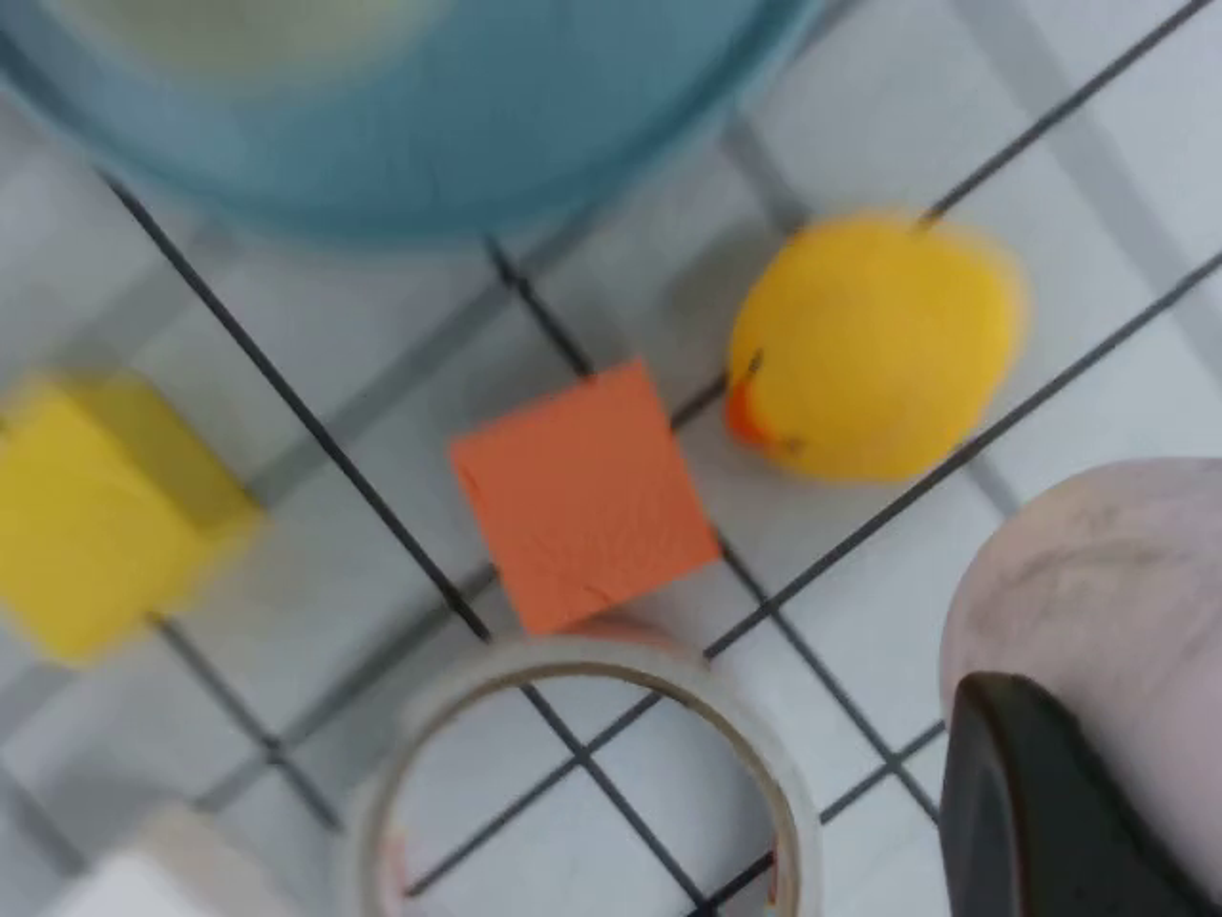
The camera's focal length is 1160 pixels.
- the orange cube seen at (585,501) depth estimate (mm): 208
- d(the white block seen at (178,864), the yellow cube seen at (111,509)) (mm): 70
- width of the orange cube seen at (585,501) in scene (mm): 38
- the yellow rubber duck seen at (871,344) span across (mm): 48
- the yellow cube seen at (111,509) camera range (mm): 208
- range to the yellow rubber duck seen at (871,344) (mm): 202
